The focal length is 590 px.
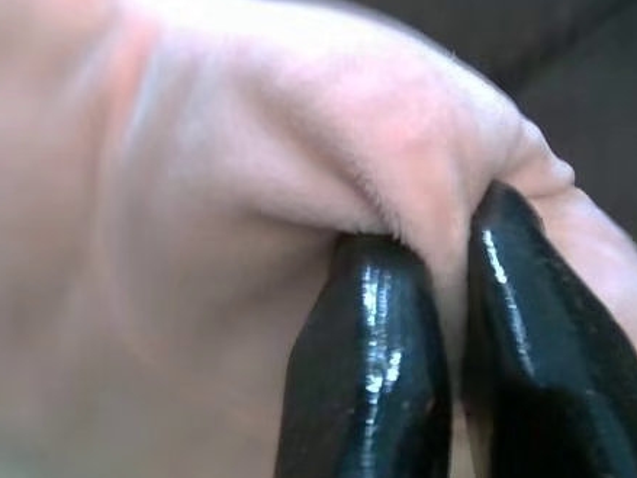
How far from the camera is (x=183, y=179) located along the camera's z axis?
0.09 m

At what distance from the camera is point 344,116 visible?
0.07 m

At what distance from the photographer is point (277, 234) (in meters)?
0.08

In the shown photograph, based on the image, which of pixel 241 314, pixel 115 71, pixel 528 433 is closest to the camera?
pixel 528 433

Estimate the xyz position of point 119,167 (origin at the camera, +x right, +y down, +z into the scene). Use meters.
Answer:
(-0.035, -0.013, 0.104)

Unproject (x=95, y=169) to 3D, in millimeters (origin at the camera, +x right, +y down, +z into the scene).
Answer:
(-42, -13, 112)

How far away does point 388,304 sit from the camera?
0.211 feet

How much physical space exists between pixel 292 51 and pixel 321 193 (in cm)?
1.9

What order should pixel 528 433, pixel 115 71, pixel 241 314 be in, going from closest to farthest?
pixel 528 433 → pixel 241 314 → pixel 115 71

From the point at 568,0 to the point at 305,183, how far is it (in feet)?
1.31

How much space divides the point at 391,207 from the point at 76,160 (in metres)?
0.07

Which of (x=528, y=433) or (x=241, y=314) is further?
(x=241, y=314)

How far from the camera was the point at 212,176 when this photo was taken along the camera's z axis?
0.09 meters

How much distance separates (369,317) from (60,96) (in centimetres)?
8.8

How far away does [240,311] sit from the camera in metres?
0.09

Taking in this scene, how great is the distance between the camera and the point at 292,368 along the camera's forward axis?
6.6 cm

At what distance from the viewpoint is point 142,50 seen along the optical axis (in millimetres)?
110

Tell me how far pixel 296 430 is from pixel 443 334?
0.074ft

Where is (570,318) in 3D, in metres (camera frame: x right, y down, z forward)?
(0.027, 0.009, 0.062)

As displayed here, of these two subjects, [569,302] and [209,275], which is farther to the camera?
[209,275]

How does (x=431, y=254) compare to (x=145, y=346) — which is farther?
(x=145, y=346)

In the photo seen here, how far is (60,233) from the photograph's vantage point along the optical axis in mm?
118
